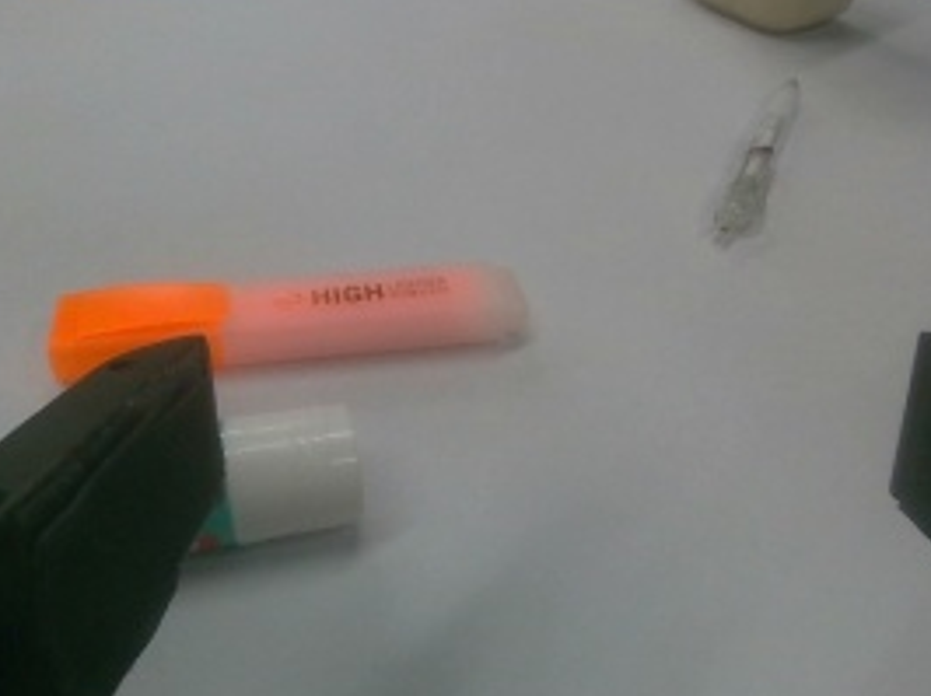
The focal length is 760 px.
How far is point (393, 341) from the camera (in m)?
0.20
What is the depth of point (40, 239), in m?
0.23
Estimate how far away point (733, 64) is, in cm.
38.4
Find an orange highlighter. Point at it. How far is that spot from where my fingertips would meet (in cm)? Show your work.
Where the fingertips would meet: at (548, 369), depth ≈ 11.4 cm
Orange highlighter: at (264, 323), depth ≈ 19.4 cm
Forward = object depth - fingertip depth = 19.4 - 11.4 = 8.0 cm
Right of the fingertips ≈ -6.6 cm
Down from the fingertips ≈ -0.6 cm
Straight-line distance = sqrt(forward^2 + right^2 + down^2) = sqrt(8.0^2 + (-6.6)^2 + (-0.6)^2) = 10.4 cm
